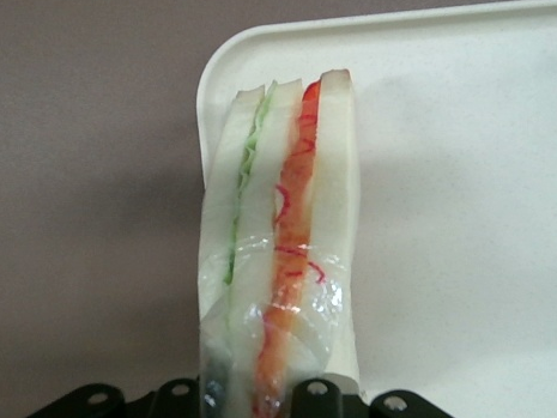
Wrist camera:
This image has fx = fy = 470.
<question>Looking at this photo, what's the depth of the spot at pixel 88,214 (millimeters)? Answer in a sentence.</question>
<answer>The camera is separated from the spot at pixel 88,214 by 246 millimeters.</answer>
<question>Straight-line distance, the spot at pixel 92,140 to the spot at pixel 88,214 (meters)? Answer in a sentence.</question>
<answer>In the real scene, the spot at pixel 92,140 and the spot at pixel 88,214 are separated by 0.039 meters, point to point.</answer>
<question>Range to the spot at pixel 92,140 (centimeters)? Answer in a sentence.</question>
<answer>Along the camera's viewing axis, the spot at pixel 92,140 is 23.8 centimeters out.</answer>
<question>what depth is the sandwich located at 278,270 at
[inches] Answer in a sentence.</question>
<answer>Measured from the camera, the sandwich located at 278,270 is 5.2 inches away.</answer>
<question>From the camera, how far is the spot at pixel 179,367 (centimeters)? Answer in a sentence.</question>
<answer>The spot at pixel 179,367 appears at a camera distance of 25.3 centimeters.</answer>
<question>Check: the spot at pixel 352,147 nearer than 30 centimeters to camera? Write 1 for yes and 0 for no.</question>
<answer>1</answer>
